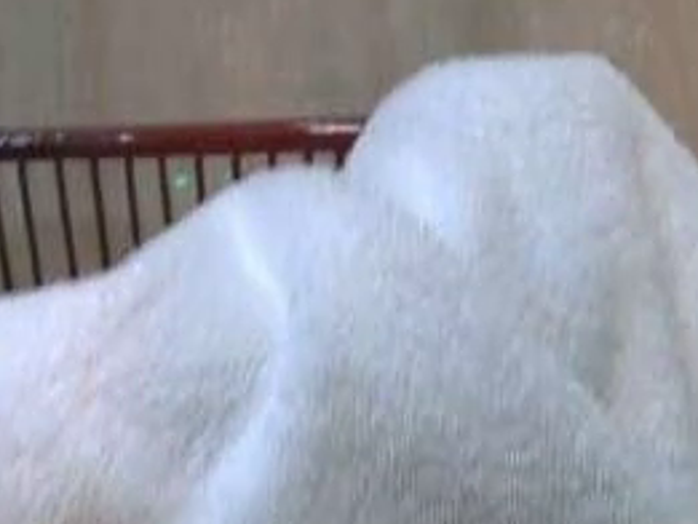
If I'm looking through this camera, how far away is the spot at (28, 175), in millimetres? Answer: ~437 millimetres
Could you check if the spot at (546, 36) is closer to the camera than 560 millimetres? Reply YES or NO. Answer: YES
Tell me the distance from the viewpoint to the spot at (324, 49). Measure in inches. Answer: ~17.1 inches
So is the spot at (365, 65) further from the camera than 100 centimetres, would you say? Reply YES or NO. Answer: NO
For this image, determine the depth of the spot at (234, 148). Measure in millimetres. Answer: ~412 millimetres
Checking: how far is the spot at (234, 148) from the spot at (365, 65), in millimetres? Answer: ~72 millimetres
